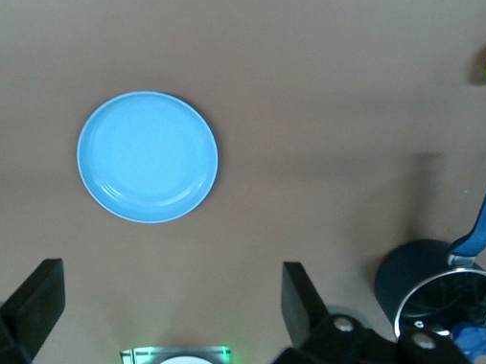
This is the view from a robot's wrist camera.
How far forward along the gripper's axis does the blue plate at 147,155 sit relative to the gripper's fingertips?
The approach depth from the fingertips to the blue plate at 147,155 is about 37.5 centimetres.
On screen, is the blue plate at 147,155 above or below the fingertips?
In the picture, the blue plate at 147,155 is above the fingertips.
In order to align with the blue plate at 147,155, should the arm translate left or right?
Relative to the end effector, the blue plate at 147,155 falls on the left.
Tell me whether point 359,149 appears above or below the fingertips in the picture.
Point 359,149 appears above the fingertips in the picture.
